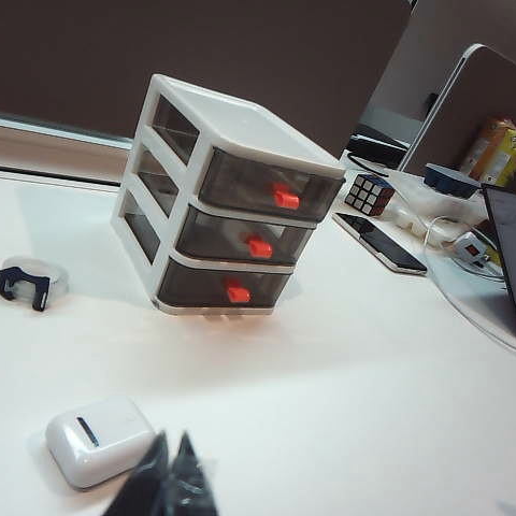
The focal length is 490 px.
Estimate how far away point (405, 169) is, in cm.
96.2
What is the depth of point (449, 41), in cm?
109.3
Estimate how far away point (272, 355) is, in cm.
42.3
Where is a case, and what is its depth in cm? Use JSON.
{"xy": [99, 439], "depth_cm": 25.9}
